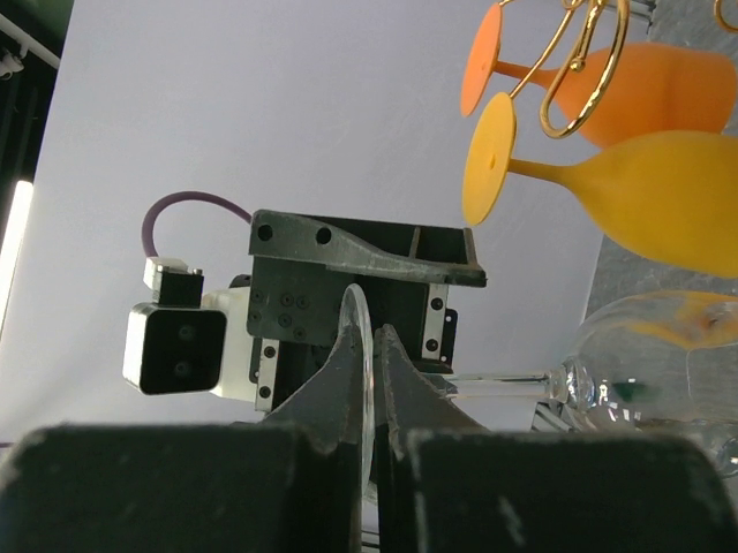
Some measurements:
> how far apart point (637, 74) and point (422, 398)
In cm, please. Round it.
about 34cm
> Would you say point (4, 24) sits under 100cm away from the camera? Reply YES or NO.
NO
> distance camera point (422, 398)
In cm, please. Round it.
about 9cm
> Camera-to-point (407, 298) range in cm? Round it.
about 24cm
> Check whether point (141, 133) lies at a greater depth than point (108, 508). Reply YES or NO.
YES
